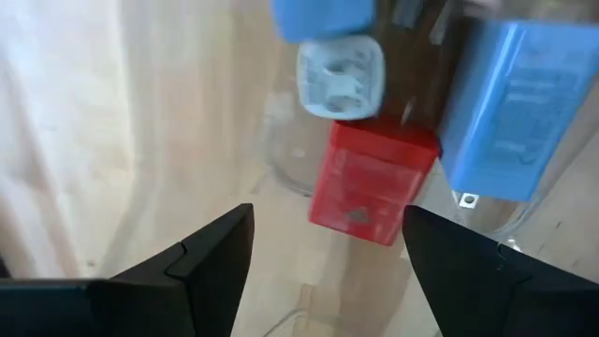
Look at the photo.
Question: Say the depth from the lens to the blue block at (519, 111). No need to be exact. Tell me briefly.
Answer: Around 94mm.

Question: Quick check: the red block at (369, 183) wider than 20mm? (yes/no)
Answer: Yes

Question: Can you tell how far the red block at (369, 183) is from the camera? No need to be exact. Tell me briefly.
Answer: 139mm from the camera.

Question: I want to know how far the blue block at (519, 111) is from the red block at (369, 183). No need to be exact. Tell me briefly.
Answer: Looks like 63mm.

